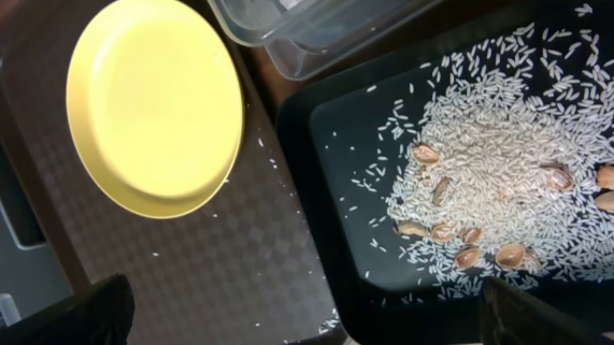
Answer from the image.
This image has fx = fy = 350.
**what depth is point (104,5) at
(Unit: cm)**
31.0 cm

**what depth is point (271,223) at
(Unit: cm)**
29.1 cm

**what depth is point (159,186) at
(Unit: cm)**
32.0 cm

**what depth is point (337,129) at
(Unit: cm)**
26.0 cm

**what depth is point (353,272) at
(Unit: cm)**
27.3 cm

